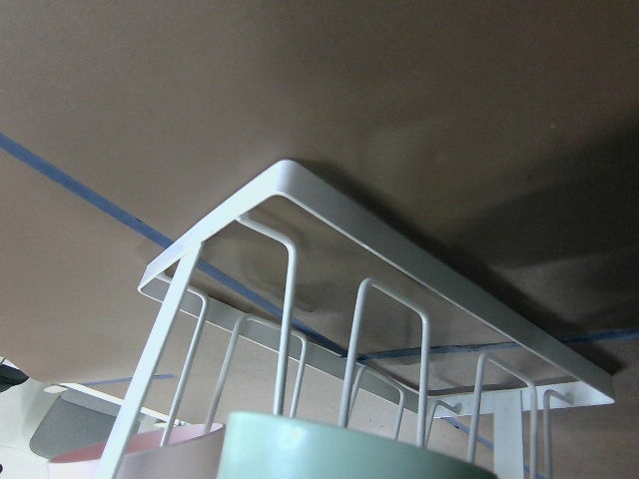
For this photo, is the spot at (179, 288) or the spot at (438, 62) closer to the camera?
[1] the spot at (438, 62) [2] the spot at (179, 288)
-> [1]
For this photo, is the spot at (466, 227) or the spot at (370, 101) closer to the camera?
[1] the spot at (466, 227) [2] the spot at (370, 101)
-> [2]
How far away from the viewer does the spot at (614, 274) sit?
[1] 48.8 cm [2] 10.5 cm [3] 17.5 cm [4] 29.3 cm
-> [3]
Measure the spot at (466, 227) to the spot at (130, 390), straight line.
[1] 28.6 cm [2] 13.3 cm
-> [2]
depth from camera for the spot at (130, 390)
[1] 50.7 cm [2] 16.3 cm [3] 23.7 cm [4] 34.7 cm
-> [2]
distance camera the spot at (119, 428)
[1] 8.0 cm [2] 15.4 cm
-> [2]
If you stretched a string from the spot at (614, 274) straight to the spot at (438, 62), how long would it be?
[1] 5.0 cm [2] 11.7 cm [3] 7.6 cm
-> [2]
